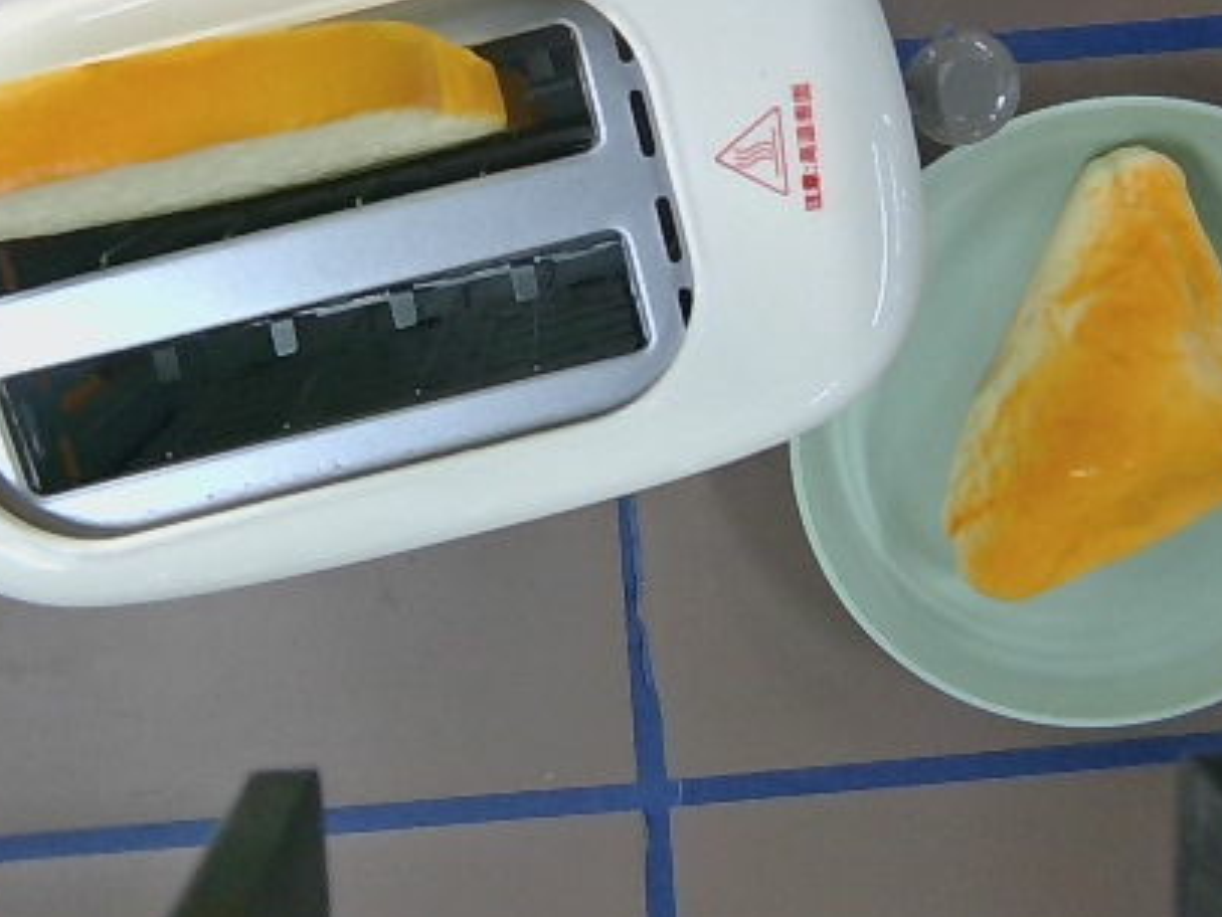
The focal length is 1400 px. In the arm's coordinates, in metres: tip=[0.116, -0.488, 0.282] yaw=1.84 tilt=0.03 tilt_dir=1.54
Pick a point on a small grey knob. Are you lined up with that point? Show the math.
Small grey knob: pixel (970, 79)
Where the gripper would land: (677, 488)
Offset right in the picture ≈ 0.064 m
Offset up in the picture ≈ 0.082 m
Picture right, in the arm's axes = (cos(yaw), sin(yaw)) = (cos(1.84), sin(1.84)) = (-0.266, 0.964)
Picture up, in the arm's axes = (-sin(yaw), cos(yaw)) = (-0.964, -0.266)
Move = offset right · picture right + offset up · picture up = 0.064 · (-0.266, 0.964) + 0.082 · (-0.964, -0.266) = (-0.096, 0.040) m
Target = tip + move = (0.116, -0.488) + (-0.096, 0.040) = (0.020, -0.448) m
Length of the move = √((-0.096)² + 0.040²) = 0.104 m
Lined up (within 0.02 m)? 0.104 ≥ 0.02, so no
